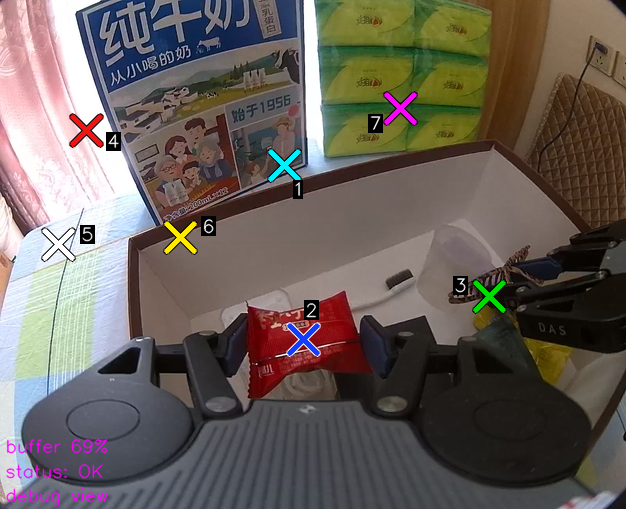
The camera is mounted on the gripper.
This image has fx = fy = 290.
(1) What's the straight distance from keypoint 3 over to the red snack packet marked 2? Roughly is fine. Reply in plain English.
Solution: Around 0.16 meters, point to point.
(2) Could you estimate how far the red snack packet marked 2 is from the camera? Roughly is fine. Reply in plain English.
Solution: 0.13 meters or so.
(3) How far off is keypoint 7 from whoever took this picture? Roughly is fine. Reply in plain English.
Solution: 0.36 meters from the camera.
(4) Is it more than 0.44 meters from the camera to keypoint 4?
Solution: Yes.
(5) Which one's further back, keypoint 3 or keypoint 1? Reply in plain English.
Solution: Keypoint 1, I'd say.
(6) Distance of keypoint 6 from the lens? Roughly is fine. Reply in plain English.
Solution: Approximately 0.18 meters.
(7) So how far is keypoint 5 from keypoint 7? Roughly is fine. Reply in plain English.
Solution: Close to 0.54 meters.
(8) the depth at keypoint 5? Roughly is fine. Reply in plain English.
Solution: It's roughly 0.32 meters from the lens.
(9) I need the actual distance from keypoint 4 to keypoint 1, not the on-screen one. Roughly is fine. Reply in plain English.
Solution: Around 1.09 meters.
